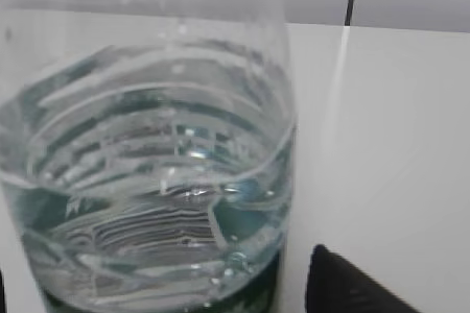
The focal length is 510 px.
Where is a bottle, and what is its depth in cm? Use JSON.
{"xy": [100, 103], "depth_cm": 30.3}
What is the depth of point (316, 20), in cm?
38.2
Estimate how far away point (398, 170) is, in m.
0.24
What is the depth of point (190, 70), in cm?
32.6
